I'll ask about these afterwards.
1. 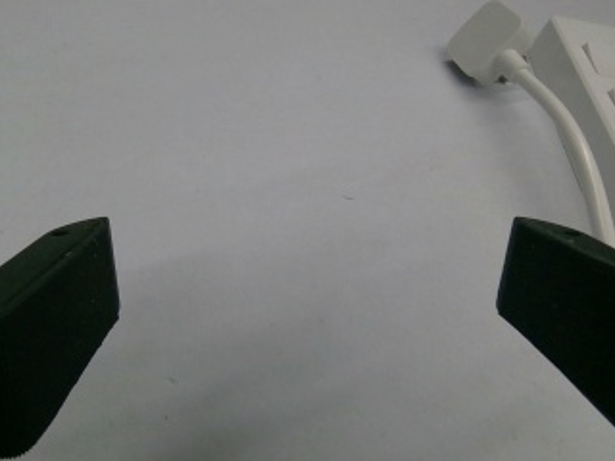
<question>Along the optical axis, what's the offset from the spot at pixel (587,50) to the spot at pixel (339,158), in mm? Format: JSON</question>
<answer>{"result_mm": -47}</answer>
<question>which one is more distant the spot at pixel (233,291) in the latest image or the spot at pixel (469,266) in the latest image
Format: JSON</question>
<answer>{"result": "spot at pixel (469,266) in the latest image"}</answer>
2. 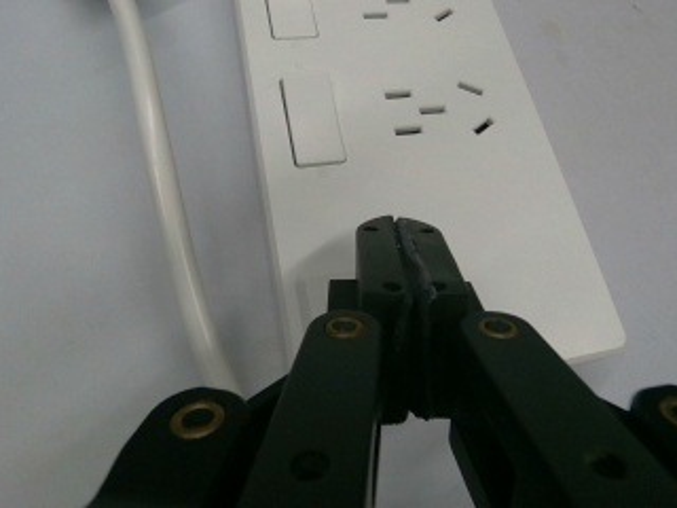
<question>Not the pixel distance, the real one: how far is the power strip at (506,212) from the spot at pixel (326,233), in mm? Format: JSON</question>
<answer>{"result_mm": 48}</answer>
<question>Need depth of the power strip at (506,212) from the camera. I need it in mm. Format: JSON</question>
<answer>{"result_mm": 118}</answer>
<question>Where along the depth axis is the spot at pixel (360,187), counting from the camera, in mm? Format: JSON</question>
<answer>{"result_mm": 118}</answer>
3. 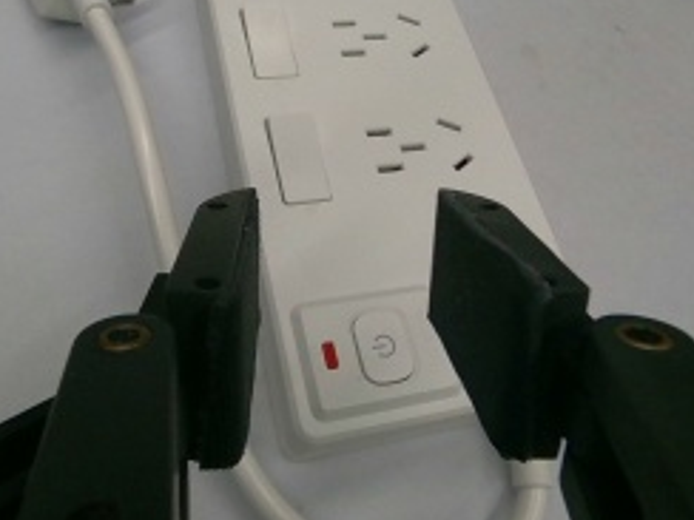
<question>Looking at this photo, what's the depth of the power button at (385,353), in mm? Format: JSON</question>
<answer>{"result_mm": 151}</answer>
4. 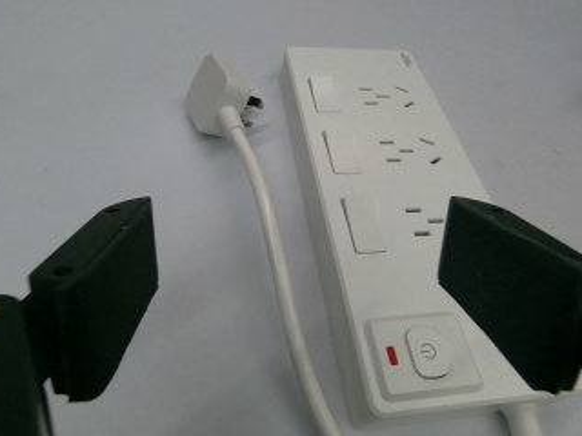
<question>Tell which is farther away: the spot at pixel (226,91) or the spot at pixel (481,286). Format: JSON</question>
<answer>{"result": "spot at pixel (226,91)"}</answer>
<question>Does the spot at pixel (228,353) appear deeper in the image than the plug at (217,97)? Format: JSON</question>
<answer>{"result": false}</answer>
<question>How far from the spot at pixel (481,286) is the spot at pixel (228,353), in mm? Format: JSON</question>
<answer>{"result_mm": 106}</answer>
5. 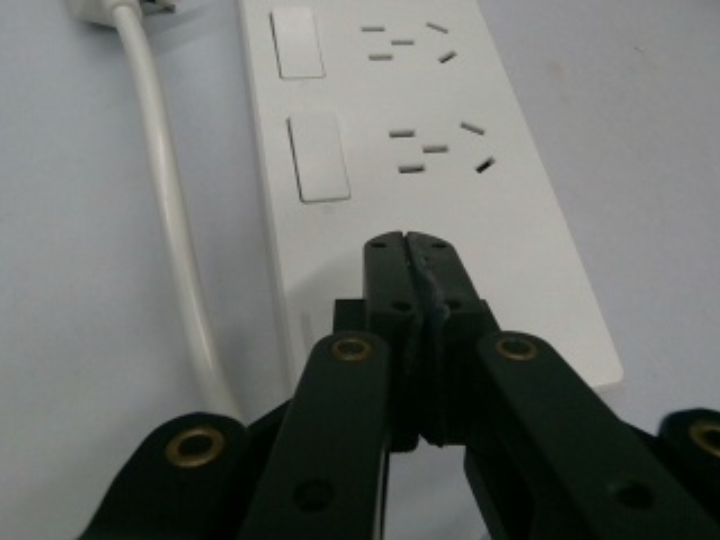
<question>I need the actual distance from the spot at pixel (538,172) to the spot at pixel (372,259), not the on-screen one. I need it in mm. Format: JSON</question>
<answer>{"result_mm": 75}</answer>
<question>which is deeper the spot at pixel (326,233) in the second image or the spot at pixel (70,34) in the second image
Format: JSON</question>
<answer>{"result": "spot at pixel (70,34) in the second image"}</answer>
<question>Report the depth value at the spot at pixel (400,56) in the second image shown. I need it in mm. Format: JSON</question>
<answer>{"result_mm": 136}</answer>
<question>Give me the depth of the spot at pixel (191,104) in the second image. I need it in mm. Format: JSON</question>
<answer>{"result_mm": 154}</answer>
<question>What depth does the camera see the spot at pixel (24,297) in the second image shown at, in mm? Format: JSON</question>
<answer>{"result_mm": 126}</answer>
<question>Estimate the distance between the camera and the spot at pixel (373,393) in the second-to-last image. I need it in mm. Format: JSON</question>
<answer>{"result_mm": 136}</answer>
